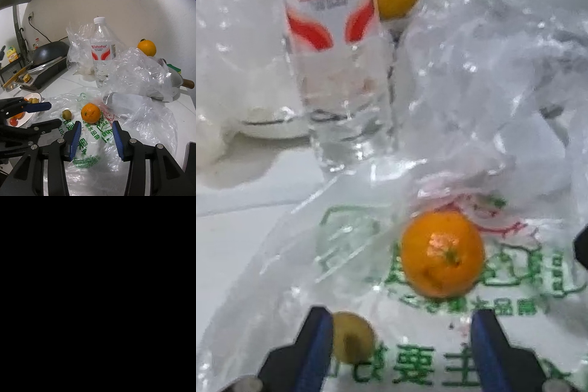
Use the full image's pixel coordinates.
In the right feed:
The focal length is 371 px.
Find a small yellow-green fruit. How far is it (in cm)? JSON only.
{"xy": [352, 335], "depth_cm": 16.6}
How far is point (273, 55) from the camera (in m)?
0.262
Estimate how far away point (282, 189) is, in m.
0.285
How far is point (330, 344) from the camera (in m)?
0.116
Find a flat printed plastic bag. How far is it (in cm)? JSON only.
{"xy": [462, 380], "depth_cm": 16.5}
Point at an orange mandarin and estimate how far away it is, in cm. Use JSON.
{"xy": [442, 253], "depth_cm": 17.7}
